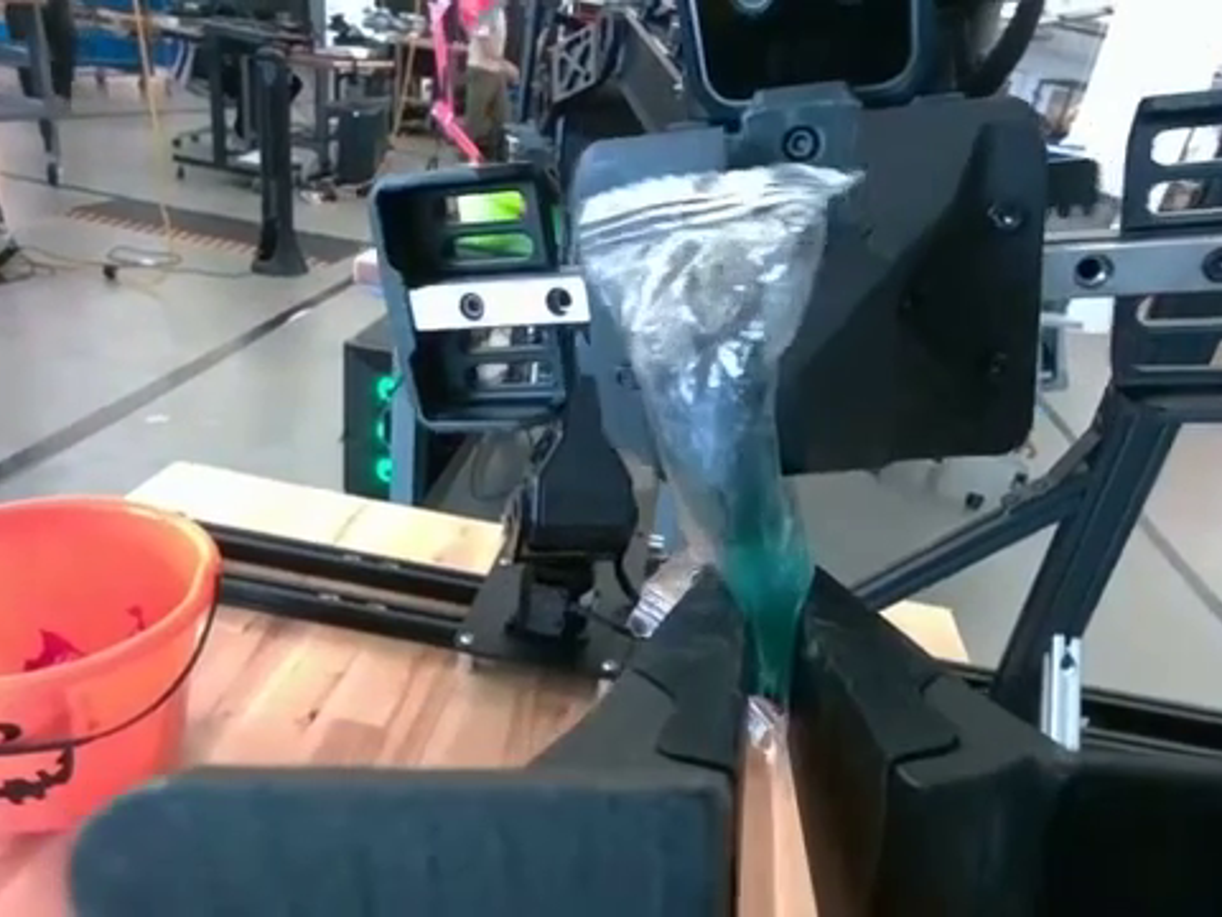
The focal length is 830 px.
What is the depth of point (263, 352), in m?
3.21
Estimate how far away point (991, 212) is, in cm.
13.5
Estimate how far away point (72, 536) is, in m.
0.49
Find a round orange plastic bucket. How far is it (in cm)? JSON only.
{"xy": [39, 597], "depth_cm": 49.3}
